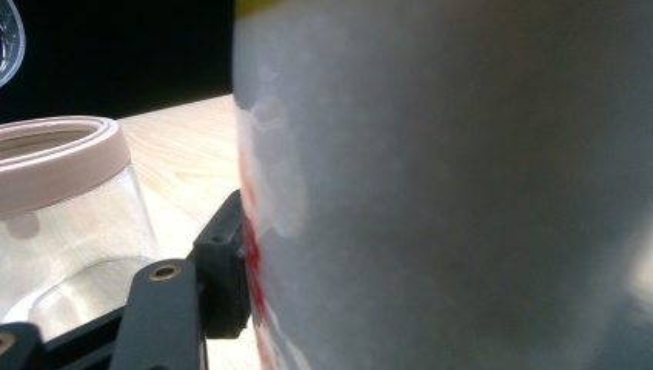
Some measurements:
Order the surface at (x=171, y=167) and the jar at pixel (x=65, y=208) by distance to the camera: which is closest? the jar at pixel (x=65, y=208)
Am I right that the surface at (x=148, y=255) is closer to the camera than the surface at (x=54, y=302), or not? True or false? false
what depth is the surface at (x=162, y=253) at 22.2 centimetres
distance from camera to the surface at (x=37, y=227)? 12.8 centimetres
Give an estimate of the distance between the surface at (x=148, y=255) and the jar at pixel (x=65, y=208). 5.3 centimetres
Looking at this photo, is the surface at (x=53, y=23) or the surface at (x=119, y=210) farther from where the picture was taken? the surface at (x=53, y=23)
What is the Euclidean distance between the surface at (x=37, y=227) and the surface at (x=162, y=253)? 9.9 centimetres
